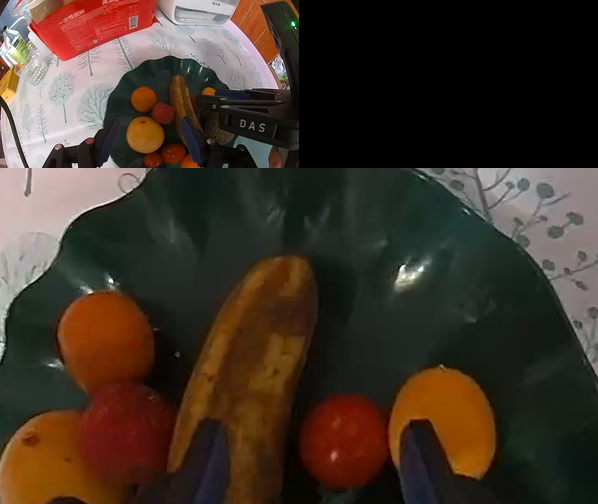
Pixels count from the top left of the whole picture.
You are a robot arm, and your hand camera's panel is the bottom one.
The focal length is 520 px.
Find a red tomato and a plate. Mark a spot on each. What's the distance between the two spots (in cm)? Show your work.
Red tomato: pixel (343, 440), depth ≈ 14.5 cm
Plate: pixel (397, 224), depth ≈ 16.1 cm
Offset across the image ≈ 6.7 cm
Depth offset = 16.1 - 14.5 = 1.6 cm
Distance = sqrt(offset across the image^2 + depth offset^2) = sqrt(6.7^2 + 1.6^2) = 6.9 cm
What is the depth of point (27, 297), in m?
0.20
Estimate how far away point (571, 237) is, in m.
0.16
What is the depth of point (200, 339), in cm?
18.7
